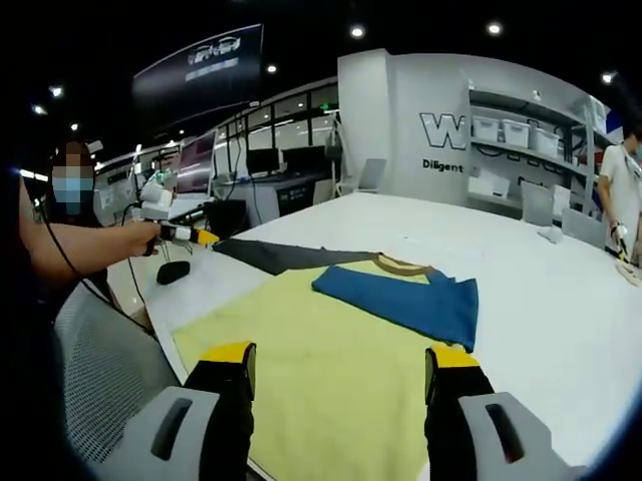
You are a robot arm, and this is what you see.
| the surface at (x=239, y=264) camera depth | 0.467 m |
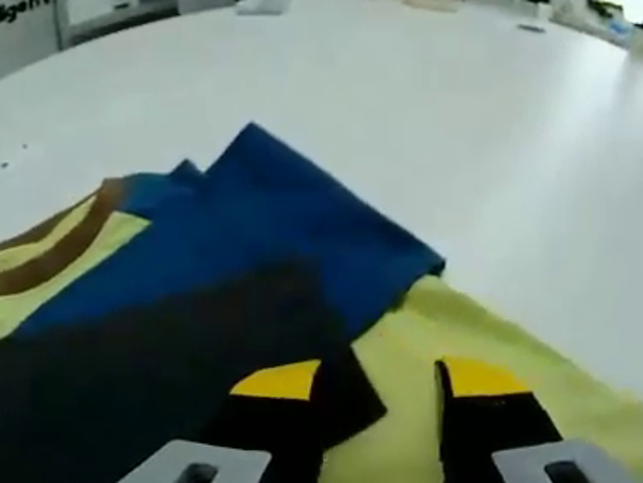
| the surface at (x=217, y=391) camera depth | 0.129 m |
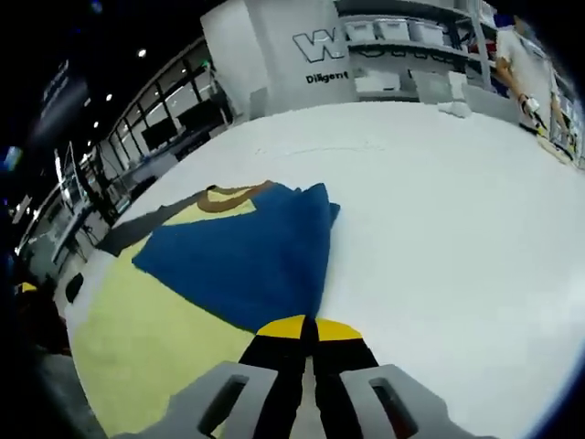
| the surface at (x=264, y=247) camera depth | 0.173 m |
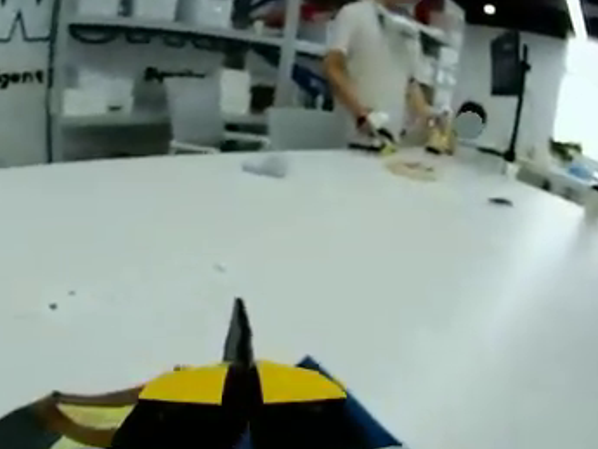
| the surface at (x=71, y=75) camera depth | 1.687 m |
